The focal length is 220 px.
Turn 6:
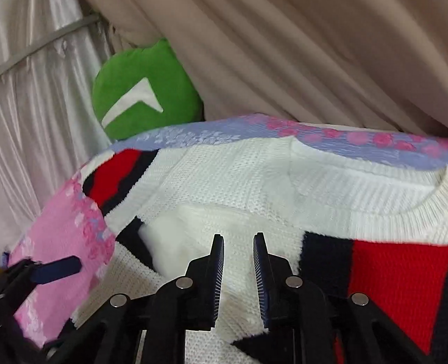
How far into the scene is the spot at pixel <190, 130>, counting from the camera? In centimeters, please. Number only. 41.5
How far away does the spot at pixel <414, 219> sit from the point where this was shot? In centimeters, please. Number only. 14.3
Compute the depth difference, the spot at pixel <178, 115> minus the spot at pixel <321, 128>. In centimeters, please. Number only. 18.0
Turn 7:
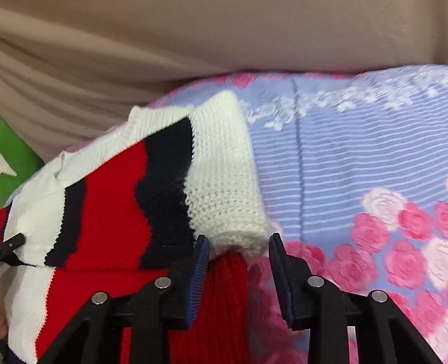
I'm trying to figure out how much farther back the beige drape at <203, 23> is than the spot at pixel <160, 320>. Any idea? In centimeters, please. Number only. 17.4
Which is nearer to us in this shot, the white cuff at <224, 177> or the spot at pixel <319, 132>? white cuff at <224, 177>
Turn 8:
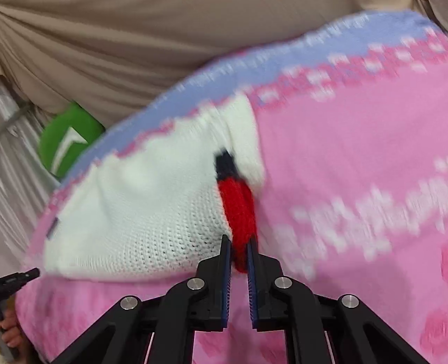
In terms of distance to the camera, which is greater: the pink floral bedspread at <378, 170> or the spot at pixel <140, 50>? spot at pixel <140, 50>
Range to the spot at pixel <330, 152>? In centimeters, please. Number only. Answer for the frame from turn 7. 16.9
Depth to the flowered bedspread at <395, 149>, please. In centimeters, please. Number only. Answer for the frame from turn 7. 14.7
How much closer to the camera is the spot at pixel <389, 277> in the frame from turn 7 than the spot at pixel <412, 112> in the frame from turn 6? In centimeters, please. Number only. 12.3
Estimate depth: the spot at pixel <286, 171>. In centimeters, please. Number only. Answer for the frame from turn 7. 17.3
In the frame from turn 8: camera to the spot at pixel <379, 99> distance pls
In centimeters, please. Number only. 21.5
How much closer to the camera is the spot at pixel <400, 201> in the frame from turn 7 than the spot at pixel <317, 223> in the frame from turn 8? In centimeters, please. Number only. 4.5
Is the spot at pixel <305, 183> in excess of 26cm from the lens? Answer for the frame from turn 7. no
